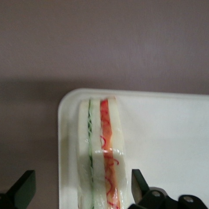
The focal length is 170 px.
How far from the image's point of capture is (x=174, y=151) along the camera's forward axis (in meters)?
0.252

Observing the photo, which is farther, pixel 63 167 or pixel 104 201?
pixel 63 167

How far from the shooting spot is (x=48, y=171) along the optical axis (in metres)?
0.253

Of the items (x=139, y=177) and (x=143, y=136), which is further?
(x=143, y=136)

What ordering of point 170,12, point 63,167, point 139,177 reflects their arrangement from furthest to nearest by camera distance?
point 63,167 → point 170,12 → point 139,177

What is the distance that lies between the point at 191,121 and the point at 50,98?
0.674 feet

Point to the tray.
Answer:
[176, 143]

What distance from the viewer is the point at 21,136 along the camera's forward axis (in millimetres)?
242

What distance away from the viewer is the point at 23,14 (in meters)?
0.212

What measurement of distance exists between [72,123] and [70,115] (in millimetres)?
12

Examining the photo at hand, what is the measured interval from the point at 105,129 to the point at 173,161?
13.8 cm

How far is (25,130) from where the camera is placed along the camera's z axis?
0.788 feet

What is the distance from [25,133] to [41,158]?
0.044 m

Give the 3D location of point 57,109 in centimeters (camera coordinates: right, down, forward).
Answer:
(-6.6, 0.8, 23.6)

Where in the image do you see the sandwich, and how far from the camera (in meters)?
[100, 153], 0.169 meters

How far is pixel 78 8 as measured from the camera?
0.697 ft

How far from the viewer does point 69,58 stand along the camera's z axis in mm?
224

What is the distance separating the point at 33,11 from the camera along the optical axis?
0.211 metres

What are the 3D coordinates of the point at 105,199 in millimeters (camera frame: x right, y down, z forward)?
(2, 96, 168)
